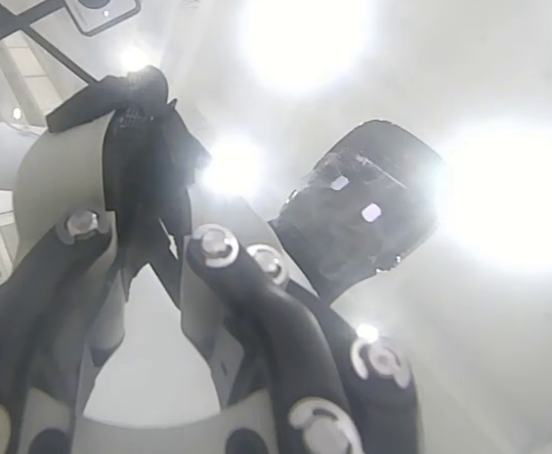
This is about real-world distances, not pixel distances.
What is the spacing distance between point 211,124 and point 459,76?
226.1 cm

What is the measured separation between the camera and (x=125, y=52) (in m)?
4.848

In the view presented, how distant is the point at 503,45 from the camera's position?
8.840 feet

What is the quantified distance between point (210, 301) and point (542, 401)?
3.792 meters

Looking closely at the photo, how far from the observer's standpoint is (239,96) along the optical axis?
13.410ft

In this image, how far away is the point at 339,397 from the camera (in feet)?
0.273

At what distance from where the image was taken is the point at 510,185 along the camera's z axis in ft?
8.664

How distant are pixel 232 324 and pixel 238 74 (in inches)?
163.07

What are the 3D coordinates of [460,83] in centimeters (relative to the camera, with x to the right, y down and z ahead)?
(103.3, -89.1, 293.1)

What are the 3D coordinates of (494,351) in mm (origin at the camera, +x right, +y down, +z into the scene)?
(1268, 694, 3569)

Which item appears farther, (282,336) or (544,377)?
(544,377)

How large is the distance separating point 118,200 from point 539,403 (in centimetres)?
381.3

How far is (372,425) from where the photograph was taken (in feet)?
0.283

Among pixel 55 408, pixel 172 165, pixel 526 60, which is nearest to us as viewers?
pixel 55 408

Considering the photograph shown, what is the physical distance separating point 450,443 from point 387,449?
4.258 metres

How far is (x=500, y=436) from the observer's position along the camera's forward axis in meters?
3.650

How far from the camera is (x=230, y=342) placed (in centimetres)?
9.7

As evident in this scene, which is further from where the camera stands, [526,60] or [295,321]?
[526,60]

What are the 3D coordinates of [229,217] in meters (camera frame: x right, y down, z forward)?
(-0.013, -0.003, 0.115)

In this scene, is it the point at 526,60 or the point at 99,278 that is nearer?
the point at 99,278

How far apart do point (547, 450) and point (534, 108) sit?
1.975 metres

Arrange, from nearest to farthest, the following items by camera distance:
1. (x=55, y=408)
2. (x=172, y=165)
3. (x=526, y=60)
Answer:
(x=55, y=408)
(x=172, y=165)
(x=526, y=60)

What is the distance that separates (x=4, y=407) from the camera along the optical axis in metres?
0.067
